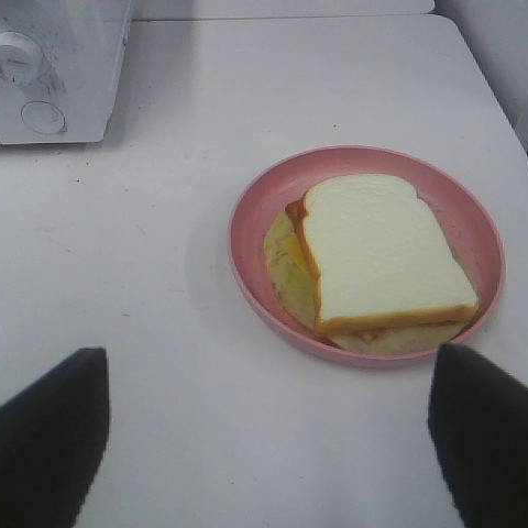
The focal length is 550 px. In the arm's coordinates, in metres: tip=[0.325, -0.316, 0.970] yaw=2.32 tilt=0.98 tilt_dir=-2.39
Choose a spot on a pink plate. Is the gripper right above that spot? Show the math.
Pink plate: pixel (256, 210)
Going straight down, the gripper lands: below the picture
Error right in the picture ≈ -0.004 m
Error up in the picture ≈ 0.239 m
Picture right, in the arm's axes = (cos(yaw), sin(yaw)) = (cos(2.32), sin(2.32)) = (-0.681, 0.732)
Picture up, in the arm's axes = (-sin(yaw), cos(yaw)) = (-0.732, -0.681)
Move = error right · picture right + error up · picture up = -0.004 · (-0.681, 0.732) + 0.239 · (-0.732, -0.681) = (-0.172, -0.166) m
Target = tip + move = (0.325, -0.316) + (-0.172, -0.166) = (0.153, -0.482) m
Length of the move = √((-0.172)² + (-0.166)²) = 0.239 m
Lined up (within 0.02 m)? 0.239 ≥ 0.02, so no
